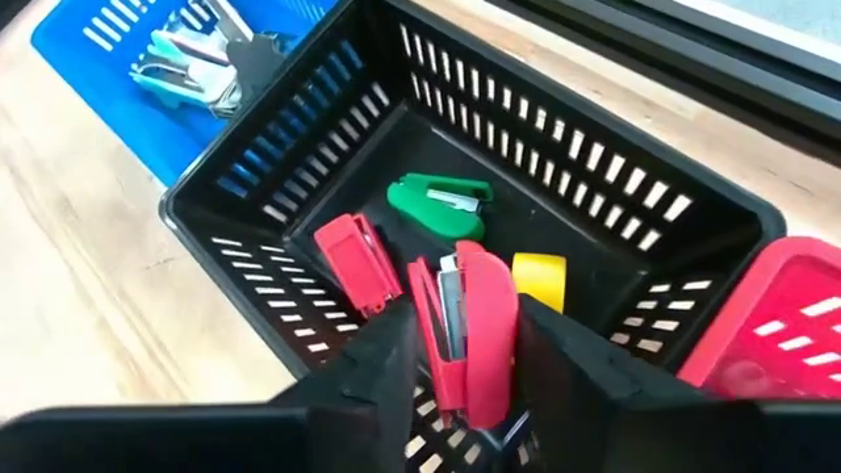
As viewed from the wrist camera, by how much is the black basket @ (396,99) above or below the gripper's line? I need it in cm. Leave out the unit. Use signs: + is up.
4.6
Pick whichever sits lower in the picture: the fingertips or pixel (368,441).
pixel (368,441)
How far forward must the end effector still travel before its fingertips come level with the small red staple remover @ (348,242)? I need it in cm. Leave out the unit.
5.2
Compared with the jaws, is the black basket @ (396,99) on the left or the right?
left
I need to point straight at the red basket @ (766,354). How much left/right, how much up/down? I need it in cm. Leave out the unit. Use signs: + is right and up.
(9.6, -2.5)
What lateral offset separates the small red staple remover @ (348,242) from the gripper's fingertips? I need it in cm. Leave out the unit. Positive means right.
-3.9
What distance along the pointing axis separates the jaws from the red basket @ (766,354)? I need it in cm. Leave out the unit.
1.5
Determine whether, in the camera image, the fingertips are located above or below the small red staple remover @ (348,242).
below
